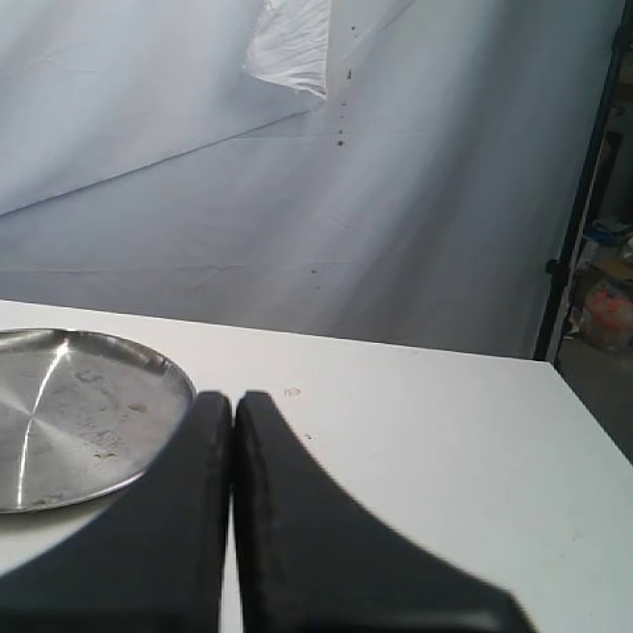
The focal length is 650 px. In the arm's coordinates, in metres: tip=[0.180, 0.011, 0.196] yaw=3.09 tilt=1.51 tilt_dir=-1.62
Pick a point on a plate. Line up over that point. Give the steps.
Plate: at (16, 416)
Where the gripper would land: below the image
Error right in the image ≈ -0.146 m
Error up in the image ≈ 0.342 m
Image right, in the arm's axes = (cos(yaw), sin(yaw)) = (cos(3.09), sin(3.09)) = (-0.999, 0.052)
Image up, in the arm's axes = (-sin(yaw), cos(yaw)) = (-0.052, -0.999)
Move = error right × image right + error up × image up = -0.146 × (-0.999, 0.052) + 0.342 × (-0.052, -0.999) = (0.128, -0.349) m
Goal = tip + move = (0.180, 0.011) + (0.128, -0.349) = (0.308, -0.338) m
Length of the move = √(0.128² + (-0.349)²) = 0.372 m
Lined up before the move (within 0.02 m)? 0.372 ≥ 0.02, so no
